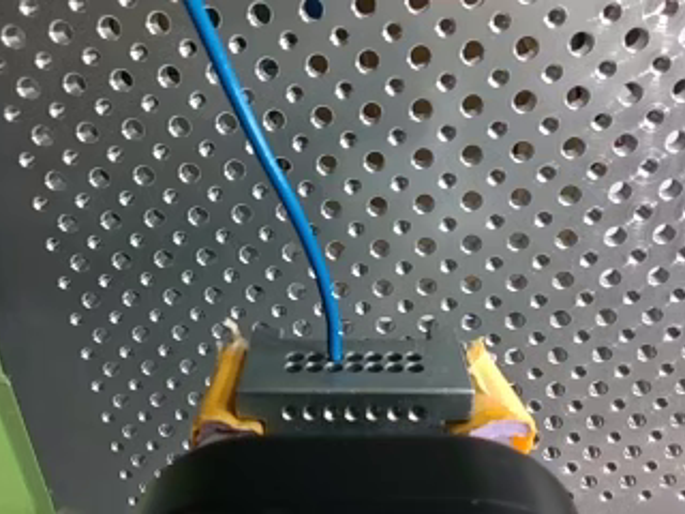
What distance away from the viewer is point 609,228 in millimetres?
277

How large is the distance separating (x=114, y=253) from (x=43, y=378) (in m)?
0.088

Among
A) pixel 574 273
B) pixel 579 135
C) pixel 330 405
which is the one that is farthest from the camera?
pixel 574 273

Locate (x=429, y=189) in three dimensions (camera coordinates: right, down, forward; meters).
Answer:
(0.037, -0.029, 0.275)

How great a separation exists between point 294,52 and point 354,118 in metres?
0.035

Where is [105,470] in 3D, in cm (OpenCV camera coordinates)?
(-13.3, 11.9, 35.9)

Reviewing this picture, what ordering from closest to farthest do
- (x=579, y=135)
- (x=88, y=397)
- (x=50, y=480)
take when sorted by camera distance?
(x=579, y=135), (x=88, y=397), (x=50, y=480)

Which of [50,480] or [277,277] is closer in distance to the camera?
[277,277]

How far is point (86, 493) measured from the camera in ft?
1.208

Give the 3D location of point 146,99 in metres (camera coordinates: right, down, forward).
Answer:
(-0.081, -0.065, 0.268)

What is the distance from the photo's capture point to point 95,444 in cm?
35.1

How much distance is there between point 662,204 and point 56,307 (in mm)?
280

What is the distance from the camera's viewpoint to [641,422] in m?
0.321

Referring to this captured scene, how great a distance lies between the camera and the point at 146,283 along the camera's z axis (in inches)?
12.03

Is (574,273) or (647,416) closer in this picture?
(574,273)

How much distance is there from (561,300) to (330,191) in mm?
116

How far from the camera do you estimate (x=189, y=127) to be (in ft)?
0.902

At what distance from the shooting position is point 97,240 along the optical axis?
0.300 metres

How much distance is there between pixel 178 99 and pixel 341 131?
6.8 centimetres

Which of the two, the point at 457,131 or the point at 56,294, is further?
the point at 56,294

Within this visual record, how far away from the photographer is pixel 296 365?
4.55 inches

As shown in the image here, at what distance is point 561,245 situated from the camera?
11.17 inches

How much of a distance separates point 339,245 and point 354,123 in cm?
5.8
